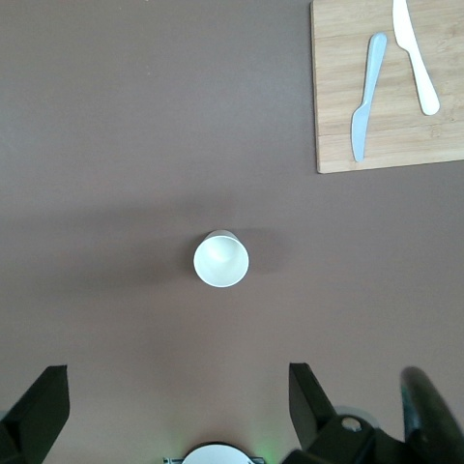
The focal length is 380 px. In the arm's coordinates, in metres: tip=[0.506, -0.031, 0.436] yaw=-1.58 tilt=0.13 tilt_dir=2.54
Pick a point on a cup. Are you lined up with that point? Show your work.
Cup: pixel (221, 256)
Spot straight below the gripper: (214, 208)
Offset right in the image ≈ 0.013 m
Offset up in the image ≈ -0.074 m
Image right, in the arm's axes = (cos(yaw), sin(yaw)) = (cos(-1.58), sin(-1.58)) = (-0.009, -1.000)
Image up, in the arm's axes = (-sin(yaw), cos(yaw)) = (1.000, -0.009)
Move = offset right · image right + offset up · image up = 0.013 · (-0.009, -1.000) + (-0.074) · (1.000, -0.009) = (-0.074, -0.012) m
Target = tip + move = (0.506, -0.031) + (-0.074, -0.012) = (0.432, -0.043) m
Length of the move = √((-0.074)² + (-0.012)²) = 0.075 m
Lined up (within 0.02 m)? 0.075 ≥ 0.02, so no
